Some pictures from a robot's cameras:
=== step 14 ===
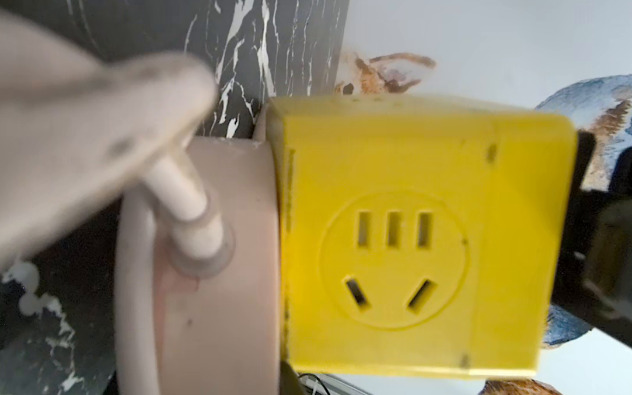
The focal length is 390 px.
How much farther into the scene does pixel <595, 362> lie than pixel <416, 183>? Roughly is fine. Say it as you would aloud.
Four hundred eighty millimetres

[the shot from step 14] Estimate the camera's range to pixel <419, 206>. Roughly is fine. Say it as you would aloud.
Ninety-nine millimetres

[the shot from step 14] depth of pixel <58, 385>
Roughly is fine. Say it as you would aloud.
Ninety-four millimetres

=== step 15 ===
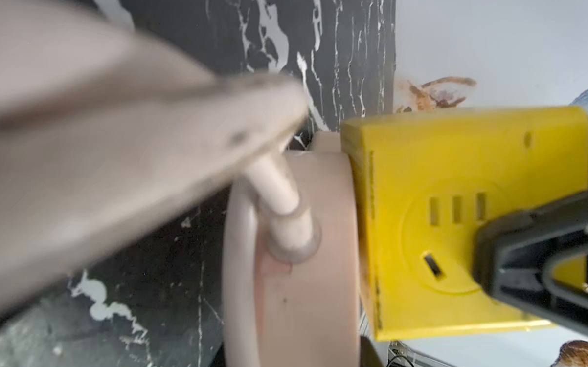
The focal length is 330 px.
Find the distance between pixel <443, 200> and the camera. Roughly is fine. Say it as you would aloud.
Ninety-one millimetres

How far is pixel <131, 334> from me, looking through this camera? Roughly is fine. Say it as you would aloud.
One hundred two millimetres

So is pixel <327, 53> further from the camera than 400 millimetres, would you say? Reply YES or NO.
NO

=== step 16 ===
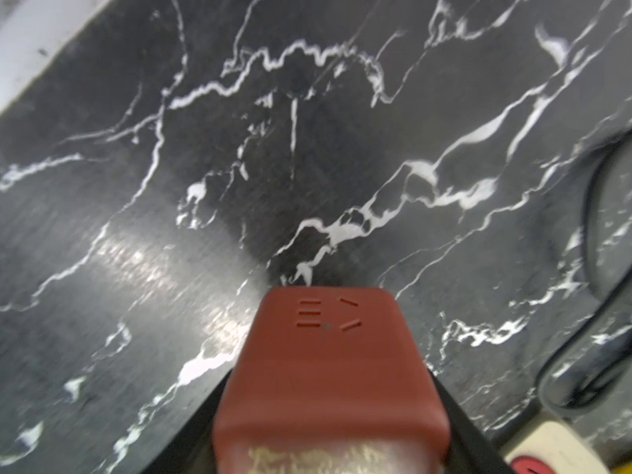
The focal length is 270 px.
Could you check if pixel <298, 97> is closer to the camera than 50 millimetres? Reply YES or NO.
NO

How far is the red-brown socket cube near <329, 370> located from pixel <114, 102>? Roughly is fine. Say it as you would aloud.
One hundred one millimetres

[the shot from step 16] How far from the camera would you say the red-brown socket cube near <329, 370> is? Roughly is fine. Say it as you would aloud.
Sixty-six millimetres

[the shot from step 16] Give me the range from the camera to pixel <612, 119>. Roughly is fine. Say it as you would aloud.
One hundred twenty-five millimetres

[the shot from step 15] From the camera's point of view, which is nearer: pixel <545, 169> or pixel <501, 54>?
Pixel <545, 169>

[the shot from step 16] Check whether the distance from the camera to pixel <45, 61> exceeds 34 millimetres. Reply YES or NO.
YES

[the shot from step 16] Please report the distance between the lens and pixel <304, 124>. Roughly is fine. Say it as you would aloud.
One hundred one millimetres

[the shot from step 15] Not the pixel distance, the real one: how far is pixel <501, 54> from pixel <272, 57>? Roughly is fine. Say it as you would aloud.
Three hundred ninety millimetres

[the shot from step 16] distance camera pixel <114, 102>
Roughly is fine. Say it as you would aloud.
Eighty-eight millimetres

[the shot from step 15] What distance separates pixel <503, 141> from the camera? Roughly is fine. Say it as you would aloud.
Eighty-nine millimetres

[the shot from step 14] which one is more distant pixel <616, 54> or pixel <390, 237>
Pixel <616, 54>

